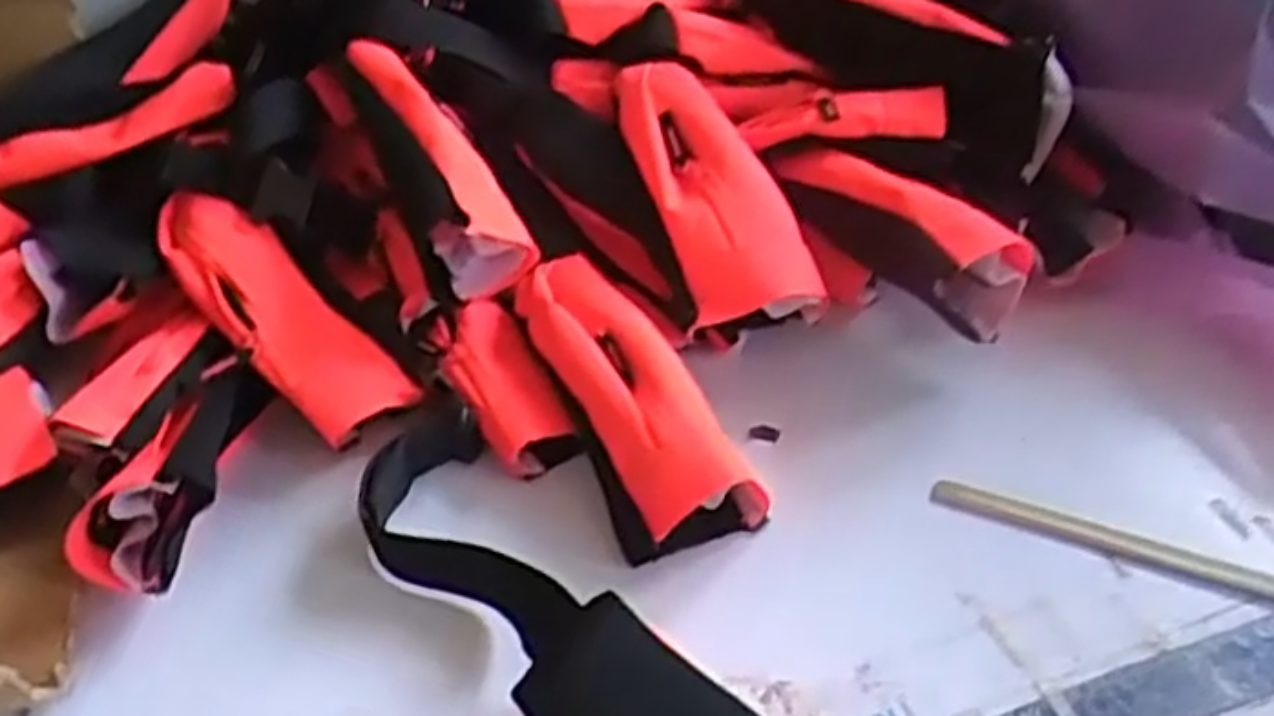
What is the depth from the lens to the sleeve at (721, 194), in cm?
83.5
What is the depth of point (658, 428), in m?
0.71
